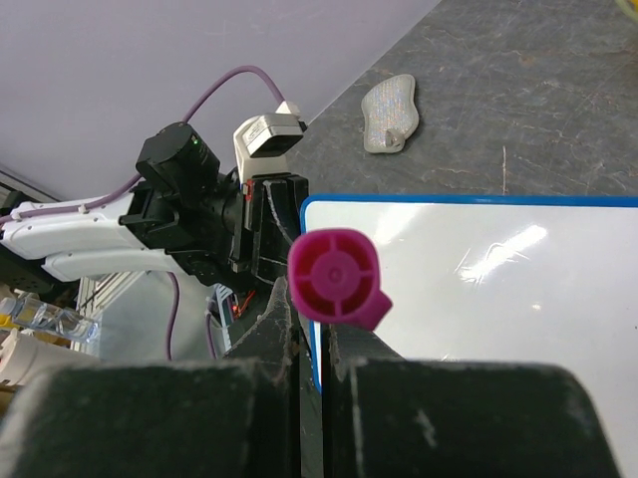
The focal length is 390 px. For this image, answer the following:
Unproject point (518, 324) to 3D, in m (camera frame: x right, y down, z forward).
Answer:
(0.146, 0.061, 0.280)

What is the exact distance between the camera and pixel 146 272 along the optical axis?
0.85 metres

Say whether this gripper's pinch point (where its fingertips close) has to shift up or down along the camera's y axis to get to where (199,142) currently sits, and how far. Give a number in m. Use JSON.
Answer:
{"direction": "up", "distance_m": 0.115}

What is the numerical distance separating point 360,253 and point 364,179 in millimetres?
496

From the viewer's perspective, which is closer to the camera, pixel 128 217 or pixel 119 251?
pixel 128 217

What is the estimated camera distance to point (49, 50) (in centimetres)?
59.4

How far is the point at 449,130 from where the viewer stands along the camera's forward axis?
517 mm

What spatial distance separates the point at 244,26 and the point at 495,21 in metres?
0.40

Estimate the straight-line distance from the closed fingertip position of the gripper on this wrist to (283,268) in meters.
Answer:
0.23

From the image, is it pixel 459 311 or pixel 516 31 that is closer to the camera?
pixel 459 311

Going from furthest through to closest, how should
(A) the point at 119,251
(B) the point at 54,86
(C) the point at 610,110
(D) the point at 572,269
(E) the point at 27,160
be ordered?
(E) the point at 27,160 → (B) the point at 54,86 → (A) the point at 119,251 → (C) the point at 610,110 → (D) the point at 572,269

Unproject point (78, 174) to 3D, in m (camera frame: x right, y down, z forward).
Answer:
(-0.453, -0.123, 0.732)

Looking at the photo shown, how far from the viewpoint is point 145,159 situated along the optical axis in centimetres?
37.8

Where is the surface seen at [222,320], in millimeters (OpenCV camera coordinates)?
(-149, 128, 616)

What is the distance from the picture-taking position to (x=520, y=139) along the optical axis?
444 millimetres

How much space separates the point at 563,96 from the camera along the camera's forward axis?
0.44 m

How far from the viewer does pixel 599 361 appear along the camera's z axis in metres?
0.25

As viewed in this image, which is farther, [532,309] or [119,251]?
[119,251]

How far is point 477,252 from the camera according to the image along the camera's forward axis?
0.29 metres

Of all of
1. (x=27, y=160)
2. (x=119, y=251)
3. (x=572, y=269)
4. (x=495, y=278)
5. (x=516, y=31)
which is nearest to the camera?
(x=572, y=269)

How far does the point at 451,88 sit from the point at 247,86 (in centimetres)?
37.1

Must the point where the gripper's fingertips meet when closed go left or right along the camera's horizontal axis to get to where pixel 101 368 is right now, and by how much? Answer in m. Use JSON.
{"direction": "left", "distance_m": 0.017}

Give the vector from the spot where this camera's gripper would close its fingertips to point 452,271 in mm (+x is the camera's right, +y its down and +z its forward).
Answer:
(108, 7, 157)

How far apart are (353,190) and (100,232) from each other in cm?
33.8

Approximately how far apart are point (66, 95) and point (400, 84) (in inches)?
21.50

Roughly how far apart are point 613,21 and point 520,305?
0.39 meters

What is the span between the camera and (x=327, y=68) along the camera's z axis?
747 millimetres
